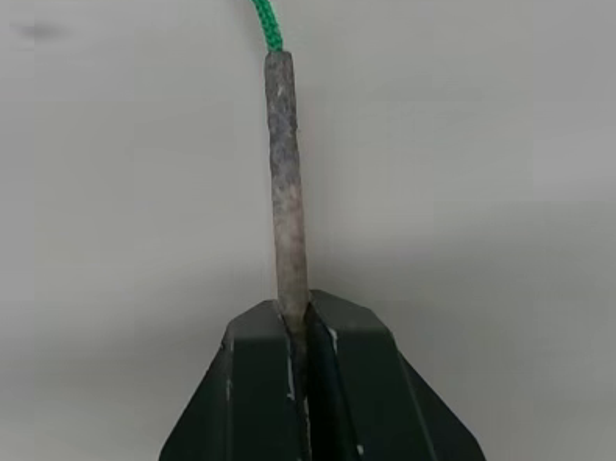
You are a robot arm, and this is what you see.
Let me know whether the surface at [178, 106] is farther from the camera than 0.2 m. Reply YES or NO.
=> NO
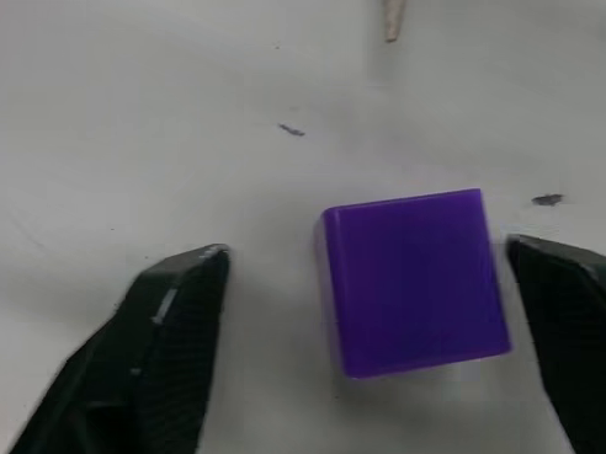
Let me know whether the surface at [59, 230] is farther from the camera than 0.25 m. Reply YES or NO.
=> NO
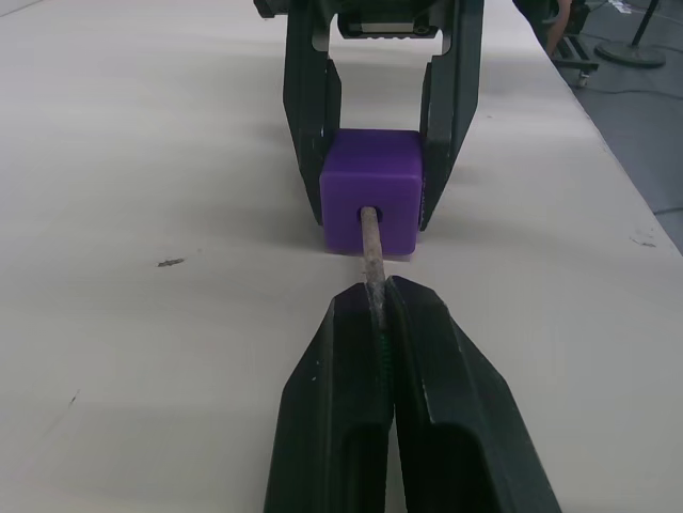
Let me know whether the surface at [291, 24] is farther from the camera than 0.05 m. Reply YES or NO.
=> YES
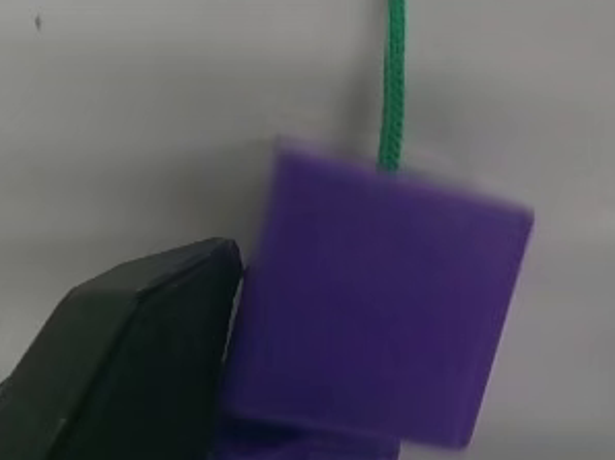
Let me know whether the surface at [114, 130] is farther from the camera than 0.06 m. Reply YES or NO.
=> YES
